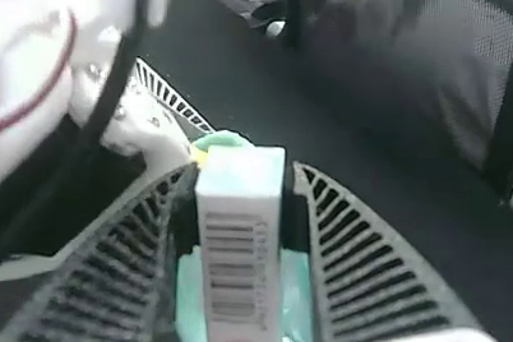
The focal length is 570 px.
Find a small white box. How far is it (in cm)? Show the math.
Position in the image: (239, 275)
Endpoints: (203, 273), (279, 275)
Apparent size = sqrt((279 - 203)**2 + (275 - 273)**2) = 76 px
Physical size ~ 1.7 cm
Depth = focal length * physical size / apparent size = 570 * 1.7 / 76 = 12.8 cm
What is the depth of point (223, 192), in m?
0.12
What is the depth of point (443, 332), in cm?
8.2
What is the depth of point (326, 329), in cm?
8.4
